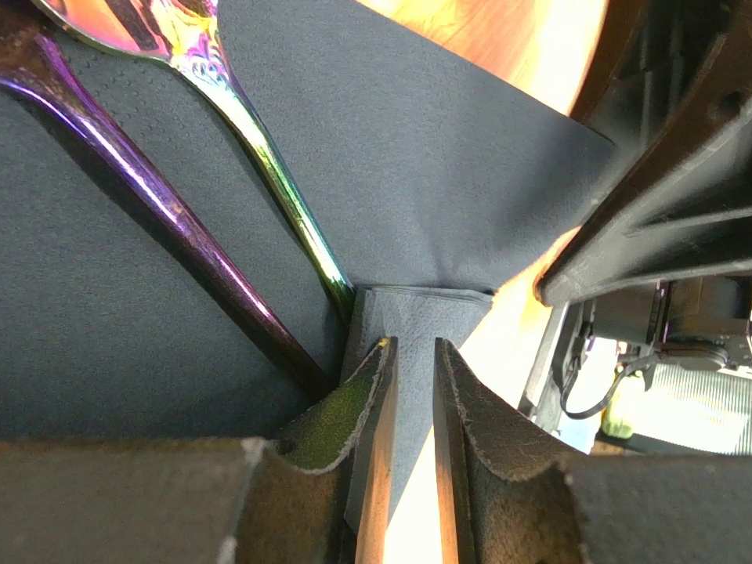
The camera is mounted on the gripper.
Cutting the print down the middle and keeping only the left piece, would you still have most of the spoon seen at (262, 153)?
A. yes
B. no
A. yes
Say the purple fork seen at (161, 218) is blown leftward. Does it drift toward the edge or the middle of the image?
A. the middle
B. the edge
B. the edge
